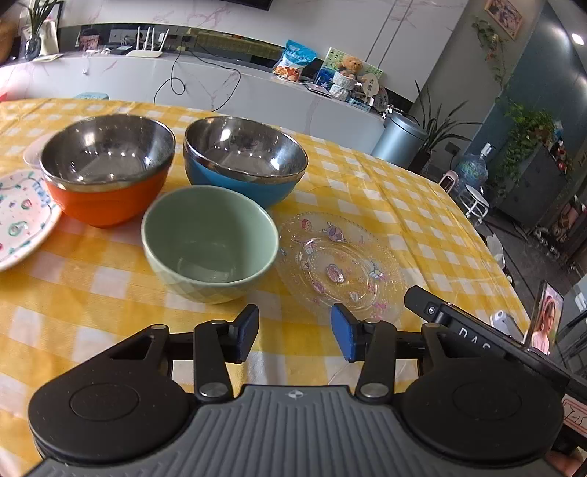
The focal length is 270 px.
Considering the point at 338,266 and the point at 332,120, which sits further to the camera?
the point at 332,120

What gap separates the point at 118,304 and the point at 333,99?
1.544m

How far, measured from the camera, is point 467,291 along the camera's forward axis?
35.9cm

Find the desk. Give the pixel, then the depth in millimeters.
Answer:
[92, 294], 169 millimeters

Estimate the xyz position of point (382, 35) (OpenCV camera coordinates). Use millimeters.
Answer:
(549, -1312, 1278)

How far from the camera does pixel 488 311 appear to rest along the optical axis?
34.5 centimetres

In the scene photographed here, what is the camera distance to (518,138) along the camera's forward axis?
176.7 centimetres

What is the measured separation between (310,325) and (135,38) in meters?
1.789

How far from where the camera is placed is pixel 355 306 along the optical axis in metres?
0.260

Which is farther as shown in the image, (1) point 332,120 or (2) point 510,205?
(2) point 510,205

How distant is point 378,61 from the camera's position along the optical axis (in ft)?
4.633

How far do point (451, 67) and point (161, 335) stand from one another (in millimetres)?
2238

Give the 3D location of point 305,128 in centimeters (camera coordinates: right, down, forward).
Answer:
(6.1, -67.3, 148.3)

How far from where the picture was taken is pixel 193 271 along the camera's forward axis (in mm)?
215

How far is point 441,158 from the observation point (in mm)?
2037

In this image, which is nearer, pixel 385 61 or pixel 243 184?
pixel 243 184

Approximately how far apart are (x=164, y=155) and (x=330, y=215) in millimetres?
220

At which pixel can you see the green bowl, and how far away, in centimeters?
(209,244), 23.3 centimeters

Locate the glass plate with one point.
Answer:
[339,264]

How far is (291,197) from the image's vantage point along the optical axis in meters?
0.352
